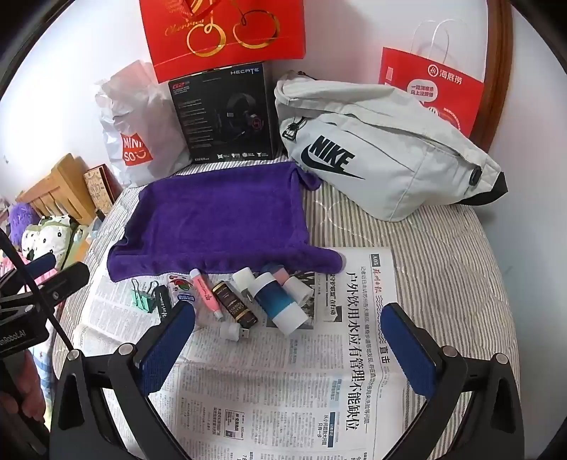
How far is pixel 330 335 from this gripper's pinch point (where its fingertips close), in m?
0.153

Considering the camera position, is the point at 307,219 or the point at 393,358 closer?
the point at 393,358

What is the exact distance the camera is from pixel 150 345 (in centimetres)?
6.6

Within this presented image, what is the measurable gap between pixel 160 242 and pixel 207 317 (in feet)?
0.584

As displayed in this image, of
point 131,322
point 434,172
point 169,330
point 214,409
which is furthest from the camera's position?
point 131,322

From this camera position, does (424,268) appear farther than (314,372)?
Yes

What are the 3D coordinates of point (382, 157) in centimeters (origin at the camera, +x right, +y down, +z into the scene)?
(13.8, -12.2, 28.1)

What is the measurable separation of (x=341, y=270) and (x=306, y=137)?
0.835 ft

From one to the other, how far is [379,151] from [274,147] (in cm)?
26.7

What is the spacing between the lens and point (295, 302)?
0.251 meters

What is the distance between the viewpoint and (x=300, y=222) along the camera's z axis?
31.7cm

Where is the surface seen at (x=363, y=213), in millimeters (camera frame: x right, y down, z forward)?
(134, -49, 371)

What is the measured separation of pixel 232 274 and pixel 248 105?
1.085 feet

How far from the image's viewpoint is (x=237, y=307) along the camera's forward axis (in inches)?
10.65

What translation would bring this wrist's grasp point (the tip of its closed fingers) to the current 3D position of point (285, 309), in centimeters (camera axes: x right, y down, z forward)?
(-0.4, 4.0, 10.7)

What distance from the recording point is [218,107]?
1.238ft

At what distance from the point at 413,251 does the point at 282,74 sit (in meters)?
0.434

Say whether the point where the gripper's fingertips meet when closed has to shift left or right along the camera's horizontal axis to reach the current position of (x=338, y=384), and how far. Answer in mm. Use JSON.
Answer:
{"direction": "right", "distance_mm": 55}

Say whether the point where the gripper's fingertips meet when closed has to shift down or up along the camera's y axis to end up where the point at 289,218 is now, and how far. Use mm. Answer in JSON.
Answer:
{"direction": "up", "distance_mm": 74}

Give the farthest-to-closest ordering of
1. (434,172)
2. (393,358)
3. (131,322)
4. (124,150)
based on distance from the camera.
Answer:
(124,150) > (131,322) > (434,172) > (393,358)

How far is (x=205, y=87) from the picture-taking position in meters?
0.337

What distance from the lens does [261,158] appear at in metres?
0.486

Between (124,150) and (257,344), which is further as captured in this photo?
(124,150)

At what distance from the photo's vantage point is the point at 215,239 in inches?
13.69

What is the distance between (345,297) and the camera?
0.906 ft

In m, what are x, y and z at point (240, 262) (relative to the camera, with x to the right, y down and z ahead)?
(-0.066, 0.030, 0.295)

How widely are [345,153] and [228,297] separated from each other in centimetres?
28.4
